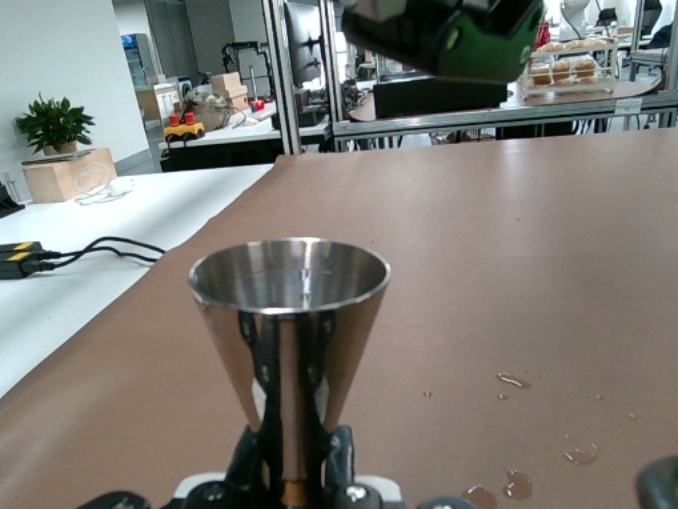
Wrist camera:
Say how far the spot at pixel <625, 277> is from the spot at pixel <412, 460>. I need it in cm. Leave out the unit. 35.9
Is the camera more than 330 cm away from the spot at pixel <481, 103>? no
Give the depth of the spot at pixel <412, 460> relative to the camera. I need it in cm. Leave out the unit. 34.8
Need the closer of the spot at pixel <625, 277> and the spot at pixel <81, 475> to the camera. spot at pixel <81, 475>
